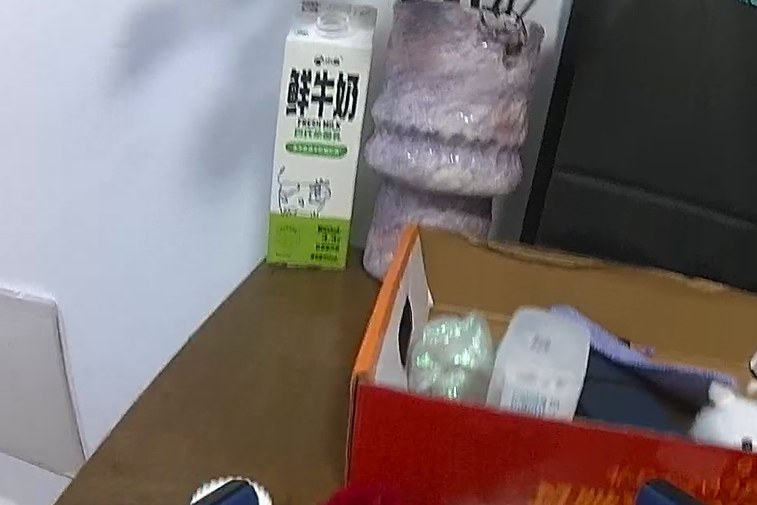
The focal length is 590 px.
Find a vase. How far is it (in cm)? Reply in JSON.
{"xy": [451, 102], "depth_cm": 42.3}
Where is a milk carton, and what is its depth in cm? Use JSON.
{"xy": [332, 38], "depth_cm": 43.5}
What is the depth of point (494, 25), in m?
0.395
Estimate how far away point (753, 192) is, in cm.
44.8
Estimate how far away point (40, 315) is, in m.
0.691
